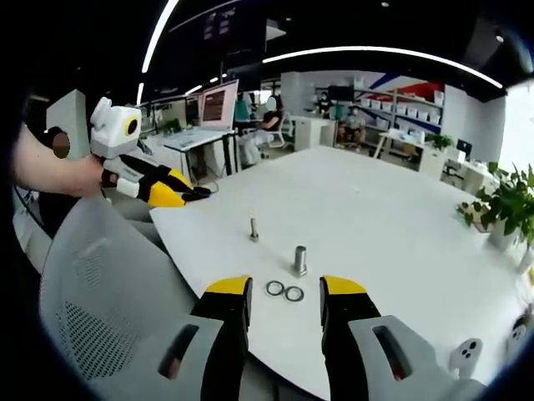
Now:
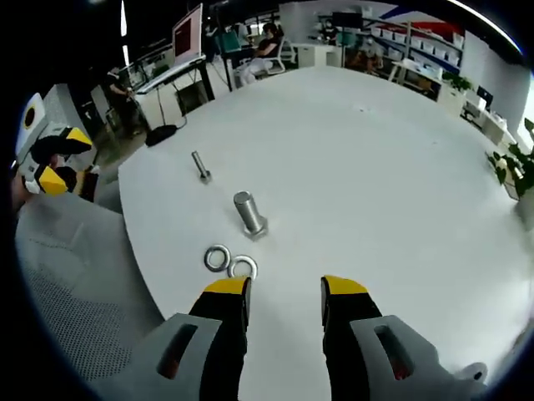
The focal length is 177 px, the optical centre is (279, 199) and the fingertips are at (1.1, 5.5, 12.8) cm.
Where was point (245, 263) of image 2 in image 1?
[295, 291]
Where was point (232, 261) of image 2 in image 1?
[286, 289]
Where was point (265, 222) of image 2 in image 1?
[305, 267]
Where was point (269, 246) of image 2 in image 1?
[309, 281]
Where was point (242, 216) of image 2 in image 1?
[295, 262]
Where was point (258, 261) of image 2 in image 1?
[303, 289]
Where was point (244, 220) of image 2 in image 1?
[295, 264]
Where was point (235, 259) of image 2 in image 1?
[288, 288]
